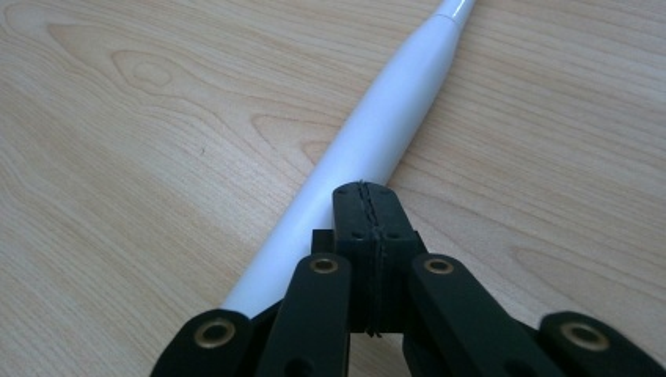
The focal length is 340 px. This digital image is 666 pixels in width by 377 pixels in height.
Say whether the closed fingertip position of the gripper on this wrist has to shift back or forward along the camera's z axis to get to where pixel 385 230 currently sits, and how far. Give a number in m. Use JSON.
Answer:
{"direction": "back", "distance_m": 0.034}

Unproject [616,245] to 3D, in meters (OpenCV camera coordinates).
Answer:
(0.096, 0.019, 0.114)

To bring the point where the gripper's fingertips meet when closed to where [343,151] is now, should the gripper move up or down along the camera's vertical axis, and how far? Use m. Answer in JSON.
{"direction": "up", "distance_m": 0.018}

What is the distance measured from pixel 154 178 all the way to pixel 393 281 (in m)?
0.120

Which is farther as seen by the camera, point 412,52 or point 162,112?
point 162,112

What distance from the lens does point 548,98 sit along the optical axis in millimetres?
140

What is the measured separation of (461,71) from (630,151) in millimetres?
71

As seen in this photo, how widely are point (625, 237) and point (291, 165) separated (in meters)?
0.123

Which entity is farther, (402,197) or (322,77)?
(322,77)

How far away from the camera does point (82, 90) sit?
0.580ft

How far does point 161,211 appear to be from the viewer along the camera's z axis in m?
0.142

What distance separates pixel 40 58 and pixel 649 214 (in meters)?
0.295

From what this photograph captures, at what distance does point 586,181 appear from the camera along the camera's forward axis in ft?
0.408

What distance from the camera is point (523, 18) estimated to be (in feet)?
0.520

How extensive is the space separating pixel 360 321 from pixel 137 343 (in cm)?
9.2

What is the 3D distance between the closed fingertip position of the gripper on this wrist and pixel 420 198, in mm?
30

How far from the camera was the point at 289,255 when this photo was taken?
95 mm

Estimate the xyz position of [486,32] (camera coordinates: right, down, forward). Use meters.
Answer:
(0.072, -0.073, 0.158)

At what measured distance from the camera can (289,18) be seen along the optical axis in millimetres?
178

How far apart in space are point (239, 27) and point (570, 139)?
16.4 cm

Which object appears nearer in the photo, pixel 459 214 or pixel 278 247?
pixel 278 247

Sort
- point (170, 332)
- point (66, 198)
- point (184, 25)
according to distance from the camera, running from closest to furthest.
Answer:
point (170, 332)
point (66, 198)
point (184, 25)

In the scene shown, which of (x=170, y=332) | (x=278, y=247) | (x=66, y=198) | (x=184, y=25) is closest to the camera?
(x=278, y=247)

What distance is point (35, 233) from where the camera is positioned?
14.5 cm

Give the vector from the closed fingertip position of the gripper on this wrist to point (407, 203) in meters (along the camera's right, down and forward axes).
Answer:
(0.020, -0.001, 0.017)

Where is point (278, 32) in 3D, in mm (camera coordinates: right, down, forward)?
(-28, -80, 175)

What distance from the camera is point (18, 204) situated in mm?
152
